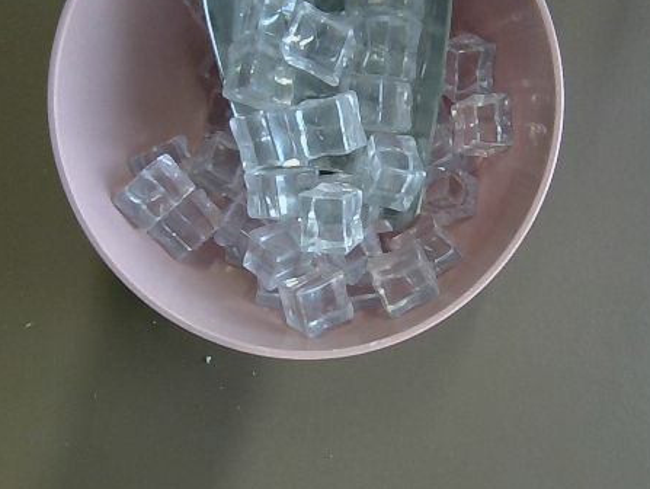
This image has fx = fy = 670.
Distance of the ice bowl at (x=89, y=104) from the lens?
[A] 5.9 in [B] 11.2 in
B
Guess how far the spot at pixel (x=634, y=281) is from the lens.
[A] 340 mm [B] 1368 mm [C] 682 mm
A
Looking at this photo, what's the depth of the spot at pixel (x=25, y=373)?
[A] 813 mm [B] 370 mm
B
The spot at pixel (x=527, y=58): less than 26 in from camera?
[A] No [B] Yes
B
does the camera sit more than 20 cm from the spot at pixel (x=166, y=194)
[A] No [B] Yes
B
